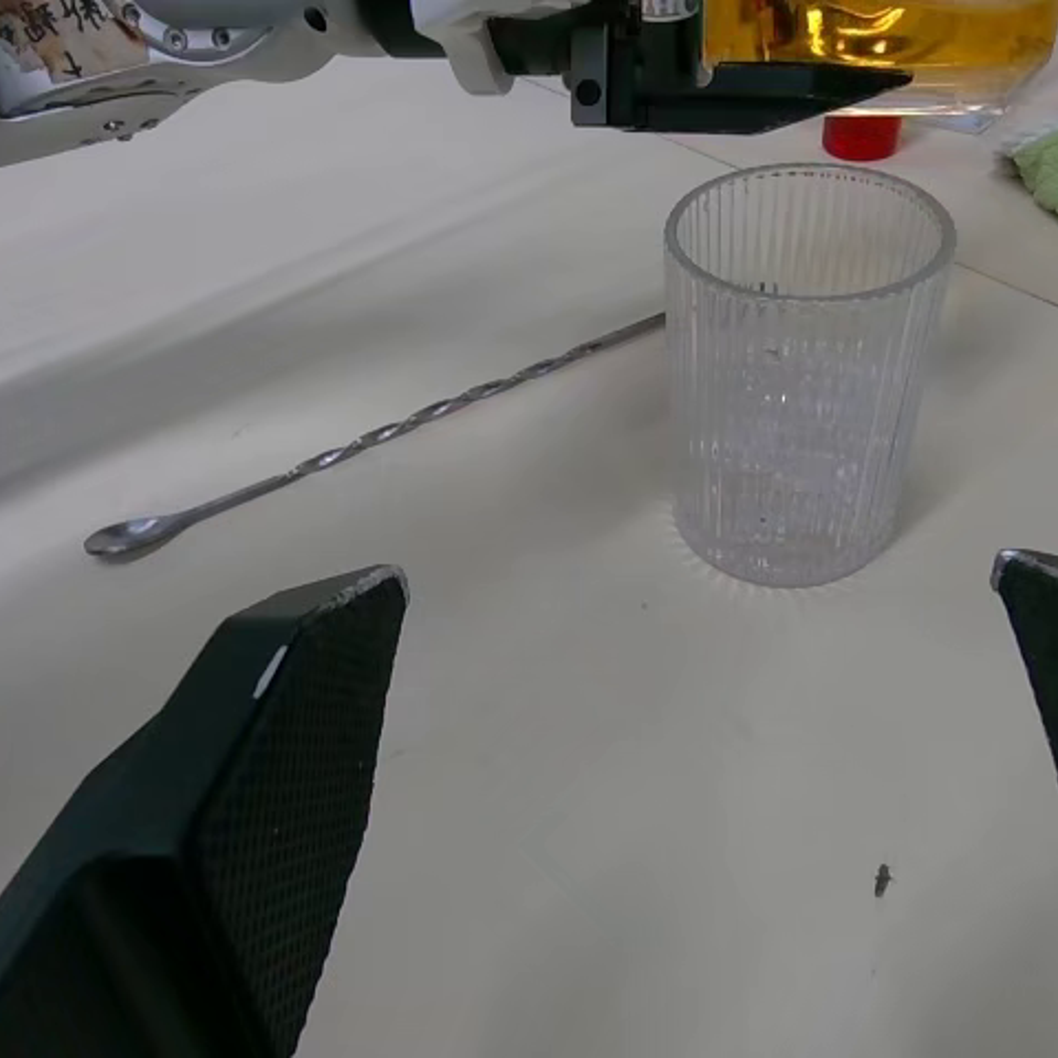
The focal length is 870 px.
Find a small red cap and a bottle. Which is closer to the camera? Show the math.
Small red cap: at (851, 137), depth ≈ 42.5 cm
Bottle: at (968, 54), depth ≈ 22.6 cm
Comparison: 22.6 < 42.5
Answer: bottle
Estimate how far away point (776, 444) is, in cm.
21.0
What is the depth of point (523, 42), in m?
0.235
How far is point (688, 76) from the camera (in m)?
0.231
